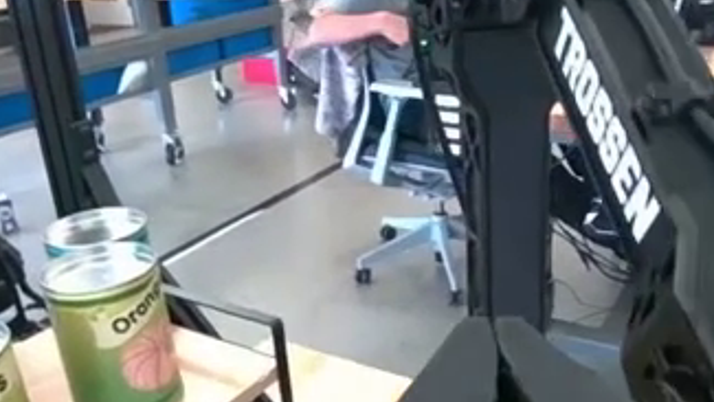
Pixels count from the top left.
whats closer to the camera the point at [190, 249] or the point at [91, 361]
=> the point at [91, 361]
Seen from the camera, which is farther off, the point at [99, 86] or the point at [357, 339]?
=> the point at [99, 86]
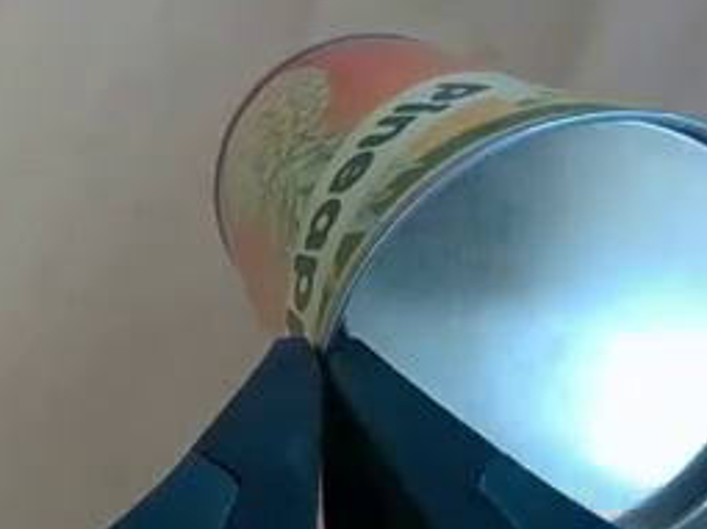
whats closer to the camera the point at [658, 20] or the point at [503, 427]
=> the point at [503, 427]
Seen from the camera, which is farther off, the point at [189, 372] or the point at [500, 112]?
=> the point at [189, 372]
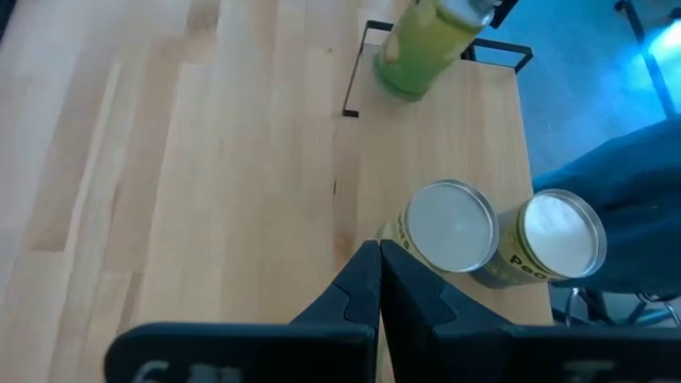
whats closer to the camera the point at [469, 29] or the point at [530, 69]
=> the point at [469, 29]
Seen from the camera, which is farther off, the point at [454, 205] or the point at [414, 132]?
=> the point at [414, 132]
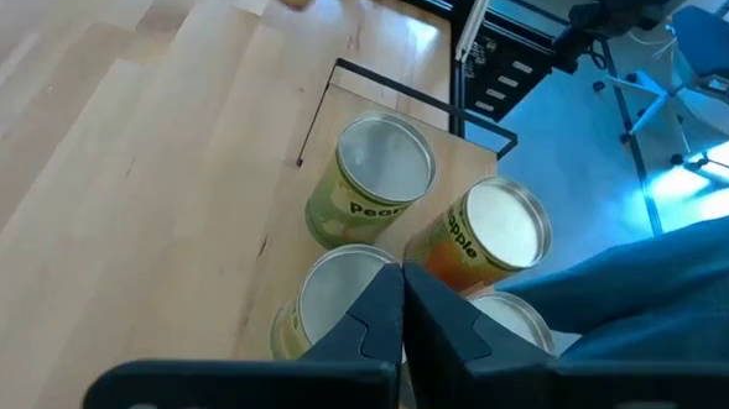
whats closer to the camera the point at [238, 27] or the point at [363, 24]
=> the point at [238, 27]
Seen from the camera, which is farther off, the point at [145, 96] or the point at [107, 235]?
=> the point at [145, 96]
